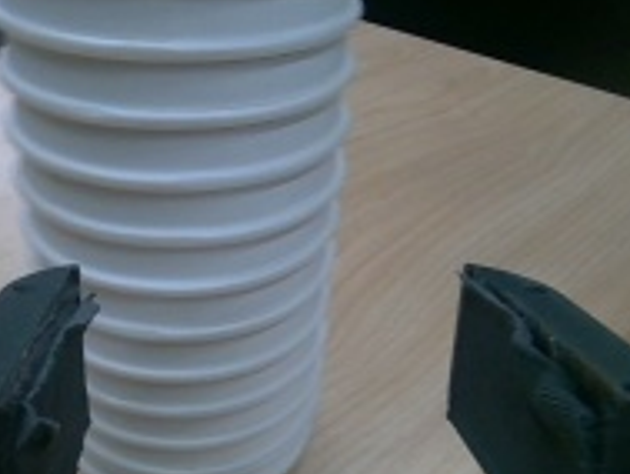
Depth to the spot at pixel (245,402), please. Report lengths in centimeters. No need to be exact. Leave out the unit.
19
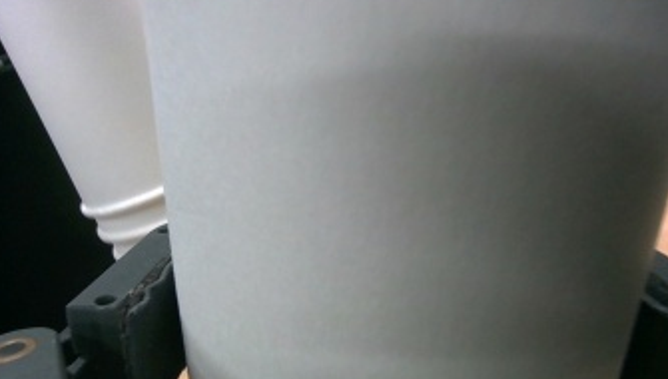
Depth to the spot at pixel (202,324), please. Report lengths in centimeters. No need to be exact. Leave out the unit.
6
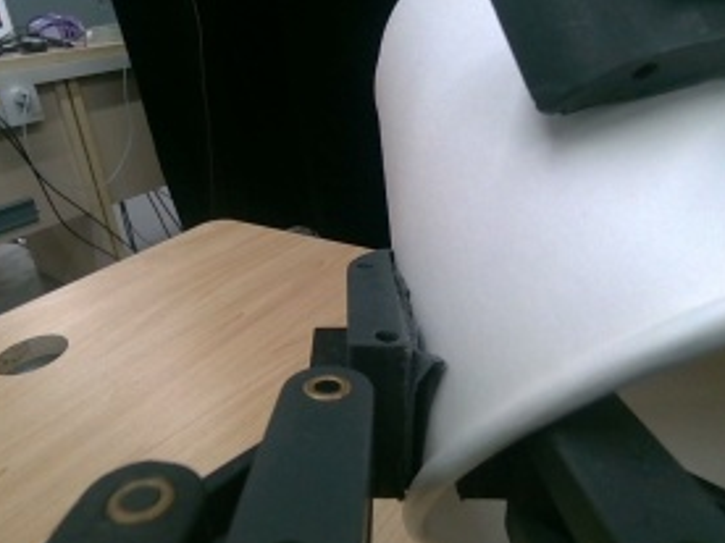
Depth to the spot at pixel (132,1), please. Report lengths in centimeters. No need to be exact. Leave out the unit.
121
